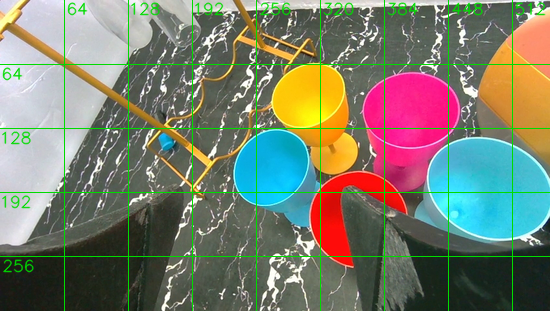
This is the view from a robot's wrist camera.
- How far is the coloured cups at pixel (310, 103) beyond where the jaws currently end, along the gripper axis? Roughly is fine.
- Approximately 21 cm.
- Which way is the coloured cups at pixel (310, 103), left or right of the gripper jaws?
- Right.
